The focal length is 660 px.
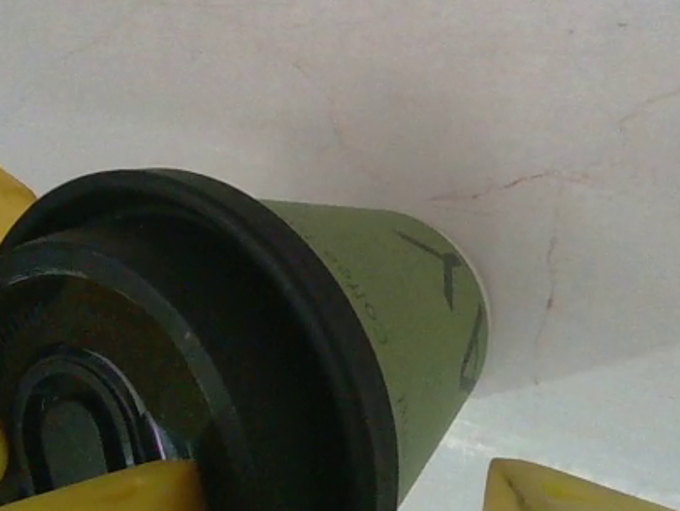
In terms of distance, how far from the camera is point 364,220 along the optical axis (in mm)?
150

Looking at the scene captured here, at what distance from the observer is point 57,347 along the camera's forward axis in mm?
96

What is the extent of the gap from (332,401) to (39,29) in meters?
0.237

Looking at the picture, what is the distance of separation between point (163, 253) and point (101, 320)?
0.041ft

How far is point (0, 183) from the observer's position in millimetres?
155

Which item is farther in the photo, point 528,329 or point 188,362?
point 528,329

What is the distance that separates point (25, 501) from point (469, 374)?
0.122 metres

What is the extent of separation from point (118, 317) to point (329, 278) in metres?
0.031

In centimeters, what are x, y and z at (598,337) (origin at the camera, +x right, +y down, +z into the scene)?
(6.9, 2.2, 17.5)

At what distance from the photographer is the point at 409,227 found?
0.572 feet

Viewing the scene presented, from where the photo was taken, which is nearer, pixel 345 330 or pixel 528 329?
pixel 345 330

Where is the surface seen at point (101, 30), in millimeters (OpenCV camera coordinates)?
(-90, -85, 247)

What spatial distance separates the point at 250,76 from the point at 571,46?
10.1cm

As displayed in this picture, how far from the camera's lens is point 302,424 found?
3.48 inches

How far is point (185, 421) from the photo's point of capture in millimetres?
86

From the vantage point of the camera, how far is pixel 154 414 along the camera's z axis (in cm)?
8.9

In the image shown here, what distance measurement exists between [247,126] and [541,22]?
0.098 metres

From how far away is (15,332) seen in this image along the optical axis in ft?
0.330

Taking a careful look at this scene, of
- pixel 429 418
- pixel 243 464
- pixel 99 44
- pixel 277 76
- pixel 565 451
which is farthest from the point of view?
pixel 99 44

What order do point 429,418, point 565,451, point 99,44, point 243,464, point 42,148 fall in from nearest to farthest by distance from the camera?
point 243,464
point 429,418
point 565,451
point 99,44
point 42,148

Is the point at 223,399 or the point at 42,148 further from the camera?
the point at 42,148

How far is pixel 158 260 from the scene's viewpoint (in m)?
0.090

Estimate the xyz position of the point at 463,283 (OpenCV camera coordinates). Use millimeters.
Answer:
(33, 8, 175)
